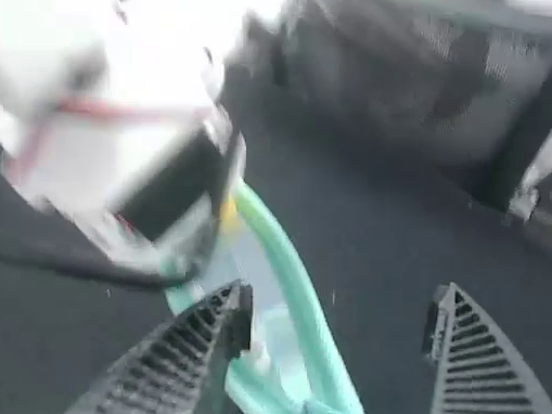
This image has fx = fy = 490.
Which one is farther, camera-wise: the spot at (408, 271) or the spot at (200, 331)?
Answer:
The spot at (408, 271).
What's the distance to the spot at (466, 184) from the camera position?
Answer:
Approximately 0.490 m.
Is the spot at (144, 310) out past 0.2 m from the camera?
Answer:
Yes.
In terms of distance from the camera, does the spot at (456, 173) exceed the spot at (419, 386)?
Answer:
Yes.
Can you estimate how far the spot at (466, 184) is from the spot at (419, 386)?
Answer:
Roughly 0.227 m.
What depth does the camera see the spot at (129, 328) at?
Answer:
I'd say 0.357 m.
